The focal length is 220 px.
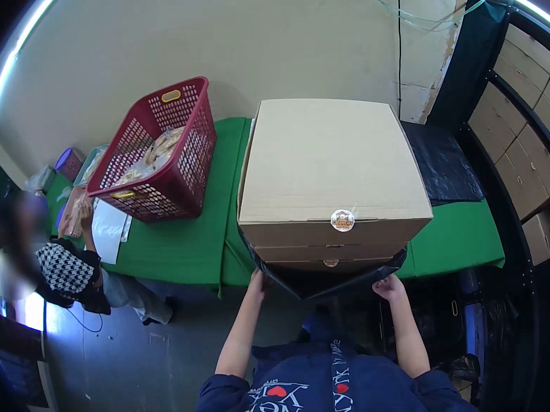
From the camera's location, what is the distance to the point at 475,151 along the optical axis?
74.7 cm

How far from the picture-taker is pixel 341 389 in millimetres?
206

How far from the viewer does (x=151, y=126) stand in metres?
0.924

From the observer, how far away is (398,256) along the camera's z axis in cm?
45.6

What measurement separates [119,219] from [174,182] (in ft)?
1.783

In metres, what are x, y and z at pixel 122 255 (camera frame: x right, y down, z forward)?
(-0.677, 0.208, 0.761)

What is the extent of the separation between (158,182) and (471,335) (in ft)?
6.461

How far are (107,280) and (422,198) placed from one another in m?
1.137

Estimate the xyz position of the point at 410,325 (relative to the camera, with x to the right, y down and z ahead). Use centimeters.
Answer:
(30.8, 28.1, 37.6)

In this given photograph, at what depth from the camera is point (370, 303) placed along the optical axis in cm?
108.0

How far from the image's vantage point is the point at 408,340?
1.144ft

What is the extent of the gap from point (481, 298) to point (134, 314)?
89.61 inches

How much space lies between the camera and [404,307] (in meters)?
0.422

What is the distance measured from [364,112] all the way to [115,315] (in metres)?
1.982

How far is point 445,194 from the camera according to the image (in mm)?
728

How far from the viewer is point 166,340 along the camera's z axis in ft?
4.038

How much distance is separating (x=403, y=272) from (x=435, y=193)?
393 mm

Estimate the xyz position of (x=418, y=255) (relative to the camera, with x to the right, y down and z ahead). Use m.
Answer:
(0.498, 0.172, 0.622)
